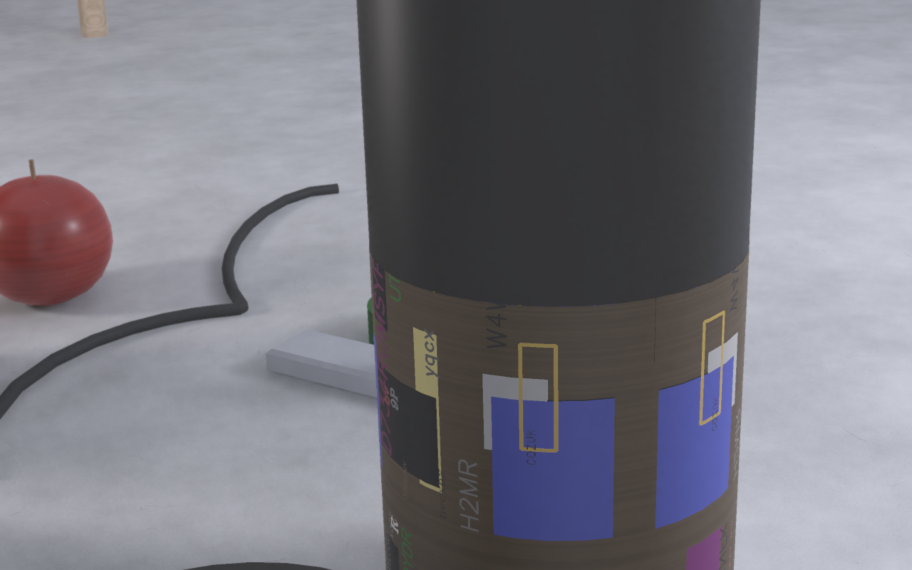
Camera-to-pixel (474,451) range? Use a full sentence. The depth of pixel (474,451) is 30.4cm.
What is the depth value of pixel (534,374)? Use a full sentence. In this image, the depth of pixel (534,374) is roughly 29.3cm.
What depth would a depth sensor at the camera report for pixel (88,281)? Use a full sentence. Relative to the camera, pixel (88,281) sits at a depth of 71.8cm.
